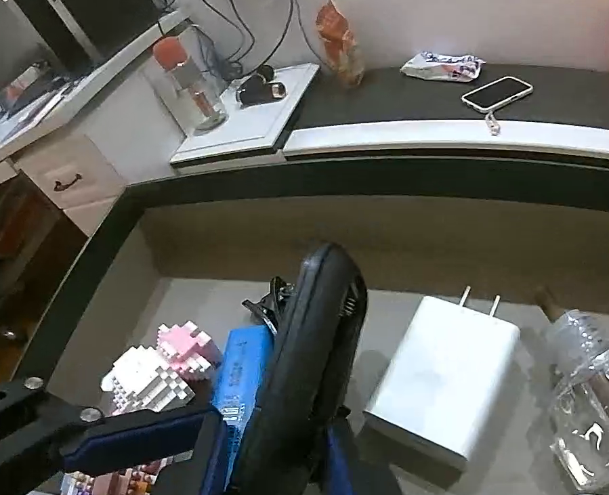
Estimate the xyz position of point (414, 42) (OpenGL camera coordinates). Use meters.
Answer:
(0.282, 0.533, -0.952)

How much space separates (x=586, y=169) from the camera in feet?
0.416

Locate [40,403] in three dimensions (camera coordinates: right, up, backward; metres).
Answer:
(-0.092, -0.050, -0.116)

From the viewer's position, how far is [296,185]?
183 mm

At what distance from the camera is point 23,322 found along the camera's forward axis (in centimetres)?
156.4

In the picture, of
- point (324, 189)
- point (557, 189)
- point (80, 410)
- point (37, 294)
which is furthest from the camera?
point (37, 294)

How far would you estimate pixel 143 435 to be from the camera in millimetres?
116

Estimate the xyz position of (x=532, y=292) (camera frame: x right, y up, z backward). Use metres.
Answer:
(0.096, -0.015, -0.157)

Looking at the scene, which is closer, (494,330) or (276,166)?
(494,330)

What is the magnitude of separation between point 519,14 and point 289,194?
967 millimetres

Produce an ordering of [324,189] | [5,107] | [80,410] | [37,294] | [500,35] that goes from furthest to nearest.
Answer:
[37,294] → [5,107] → [500,35] → [324,189] → [80,410]

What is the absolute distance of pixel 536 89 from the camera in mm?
789

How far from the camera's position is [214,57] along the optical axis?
1.108 metres

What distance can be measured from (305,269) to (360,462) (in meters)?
0.055

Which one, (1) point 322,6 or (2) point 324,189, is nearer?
(2) point 324,189

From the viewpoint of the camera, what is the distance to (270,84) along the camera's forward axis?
0.977m

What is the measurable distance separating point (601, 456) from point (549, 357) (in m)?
0.046

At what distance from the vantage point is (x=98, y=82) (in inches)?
31.03

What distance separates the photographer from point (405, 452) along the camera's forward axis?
0.438 feet

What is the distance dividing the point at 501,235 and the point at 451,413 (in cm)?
7.7

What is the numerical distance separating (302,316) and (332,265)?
0.057ft

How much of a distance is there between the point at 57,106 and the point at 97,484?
2.790ft

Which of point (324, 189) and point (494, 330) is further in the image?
point (324, 189)
